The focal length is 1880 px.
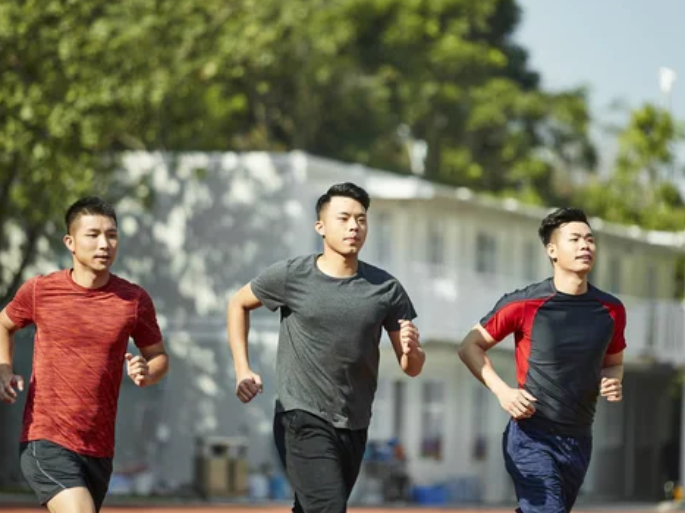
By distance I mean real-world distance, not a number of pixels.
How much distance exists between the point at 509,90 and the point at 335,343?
57.7 metres

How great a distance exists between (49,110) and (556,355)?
23.3 m

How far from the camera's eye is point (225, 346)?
4031 centimetres

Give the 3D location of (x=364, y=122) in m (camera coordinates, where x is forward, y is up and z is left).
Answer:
(63.79, 4.56, -0.75)

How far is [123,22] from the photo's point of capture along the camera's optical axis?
33594mm

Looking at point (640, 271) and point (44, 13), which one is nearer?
point (44, 13)

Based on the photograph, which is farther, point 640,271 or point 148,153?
point 640,271

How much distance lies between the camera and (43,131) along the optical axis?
32575 millimetres

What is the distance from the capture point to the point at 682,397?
5402 cm

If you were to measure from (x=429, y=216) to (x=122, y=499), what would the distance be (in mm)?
12995

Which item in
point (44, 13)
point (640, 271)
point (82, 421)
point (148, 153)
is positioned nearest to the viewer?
point (82, 421)

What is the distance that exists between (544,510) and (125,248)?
108 ft

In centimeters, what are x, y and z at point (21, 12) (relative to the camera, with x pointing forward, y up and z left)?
(3183, 413, 543)

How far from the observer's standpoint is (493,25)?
72889 millimetres

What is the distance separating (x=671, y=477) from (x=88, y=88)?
2552 cm

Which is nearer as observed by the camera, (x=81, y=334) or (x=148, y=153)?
(x=81, y=334)

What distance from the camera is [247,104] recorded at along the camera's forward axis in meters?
62.4

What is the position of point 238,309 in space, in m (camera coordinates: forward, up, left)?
(9.79, -0.28, 0.54)

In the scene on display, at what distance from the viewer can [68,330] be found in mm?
9322

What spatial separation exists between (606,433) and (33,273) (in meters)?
17.4

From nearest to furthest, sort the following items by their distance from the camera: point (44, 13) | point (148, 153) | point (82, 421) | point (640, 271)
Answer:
point (82, 421) < point (44, 13) < point (148, 153) < point (640, 271)

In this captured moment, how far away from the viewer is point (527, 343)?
9870 millimetres

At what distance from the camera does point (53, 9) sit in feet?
105
